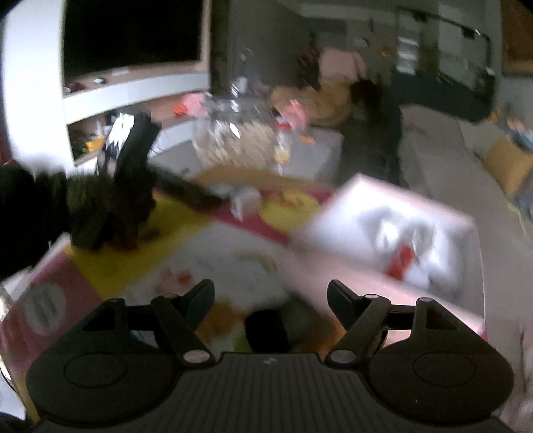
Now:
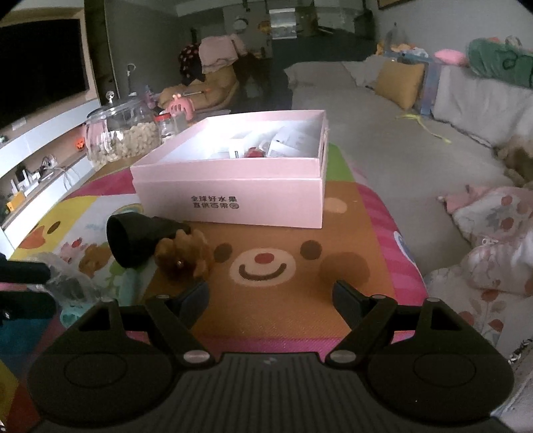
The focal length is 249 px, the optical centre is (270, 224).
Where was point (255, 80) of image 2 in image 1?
[365, 103]
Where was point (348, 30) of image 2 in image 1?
[466, 84]
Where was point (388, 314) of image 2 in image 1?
on the gripper
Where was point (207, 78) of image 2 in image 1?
[322, 89]
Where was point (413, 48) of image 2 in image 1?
[528, 130]
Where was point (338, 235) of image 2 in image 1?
hidden
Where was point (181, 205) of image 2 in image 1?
hidden
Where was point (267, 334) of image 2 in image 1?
out of view
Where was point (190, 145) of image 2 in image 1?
[340, 208]
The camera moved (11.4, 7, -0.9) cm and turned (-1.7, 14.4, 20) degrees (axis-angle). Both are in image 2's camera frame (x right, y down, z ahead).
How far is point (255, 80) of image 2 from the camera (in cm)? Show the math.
Match in image 1: (365, 103)
Lens distortion: too large to triangulate
Estimated depth ~ 294.6 cm
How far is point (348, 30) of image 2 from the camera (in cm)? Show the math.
Match in image 1: (466, 84)
Lens distortion: too large to triangulate
Estimated depth ~ 182.0 cm
